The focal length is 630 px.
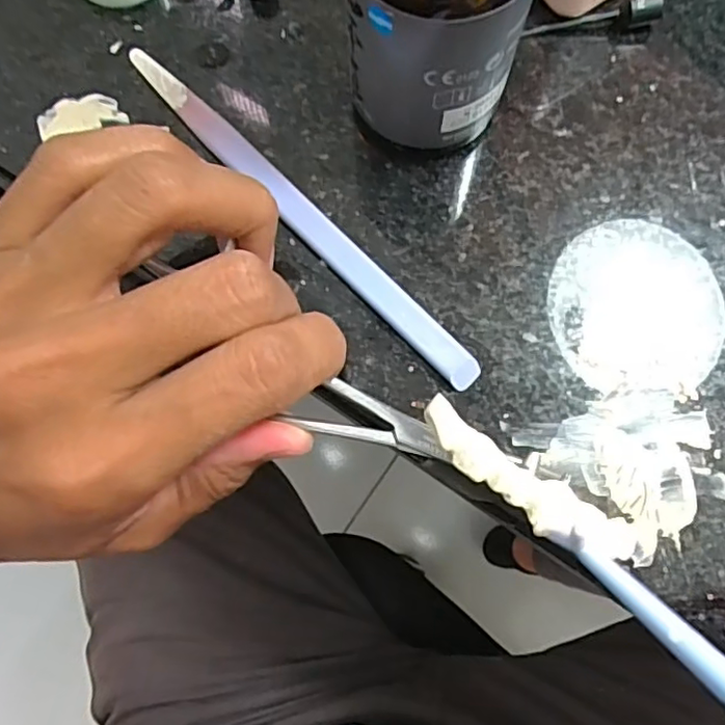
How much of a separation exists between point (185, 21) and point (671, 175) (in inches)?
6.11

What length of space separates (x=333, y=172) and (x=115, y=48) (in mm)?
80

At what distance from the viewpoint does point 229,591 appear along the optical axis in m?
0.407

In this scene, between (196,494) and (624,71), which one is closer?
(196,494)

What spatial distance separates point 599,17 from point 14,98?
180 mm

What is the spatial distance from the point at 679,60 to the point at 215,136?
0.465ft

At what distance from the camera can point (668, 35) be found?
194mm

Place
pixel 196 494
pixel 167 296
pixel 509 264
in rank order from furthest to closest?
pixel 509 264
pixel 196 494
pixel 167 296

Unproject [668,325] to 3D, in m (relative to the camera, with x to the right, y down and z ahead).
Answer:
(0.085, -0.010, 0.176)

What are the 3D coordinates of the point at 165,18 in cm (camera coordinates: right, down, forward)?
(-6.2, -10.8, 19.8)

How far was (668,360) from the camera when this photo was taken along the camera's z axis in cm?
17.4

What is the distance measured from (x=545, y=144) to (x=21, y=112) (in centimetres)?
15.9

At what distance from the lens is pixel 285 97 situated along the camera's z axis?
0.193 meters

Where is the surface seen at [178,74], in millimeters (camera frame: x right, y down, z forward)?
(-56, -88, 194)

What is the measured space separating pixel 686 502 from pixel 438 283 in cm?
8.8

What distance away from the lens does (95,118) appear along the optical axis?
0.192 m

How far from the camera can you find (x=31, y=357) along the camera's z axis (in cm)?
12.5

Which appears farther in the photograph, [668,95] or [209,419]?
[668,95]

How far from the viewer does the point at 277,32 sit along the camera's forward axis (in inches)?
7.73

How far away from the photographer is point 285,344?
13.7 centimetres

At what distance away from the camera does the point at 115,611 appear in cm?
41.2

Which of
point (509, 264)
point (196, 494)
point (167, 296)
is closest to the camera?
point (167, 296)
